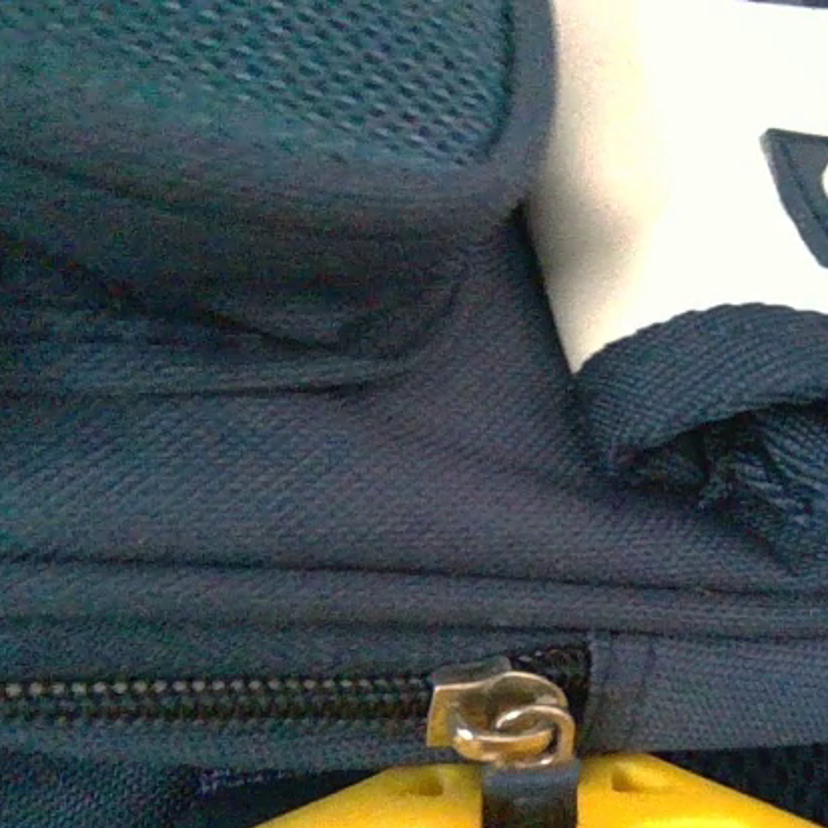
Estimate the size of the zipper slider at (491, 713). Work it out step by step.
Actual span ≈ 1.4 cm
Opposite edges: (428, 713), (570, 713)
Span in the image = 570 - 428 = 142 px
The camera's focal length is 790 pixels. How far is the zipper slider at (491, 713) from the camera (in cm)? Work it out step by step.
Depth = focal length × actual span / span in the image = 790 × 1.4 / 142 = 7.8 cm
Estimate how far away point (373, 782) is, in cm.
8.0
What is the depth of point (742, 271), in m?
0.082
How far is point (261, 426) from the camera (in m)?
0.070
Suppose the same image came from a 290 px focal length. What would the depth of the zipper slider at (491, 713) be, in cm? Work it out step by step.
Depth = focal length × actual span / span in the image = 290 × 1.4 / 142 = 2.9 cm
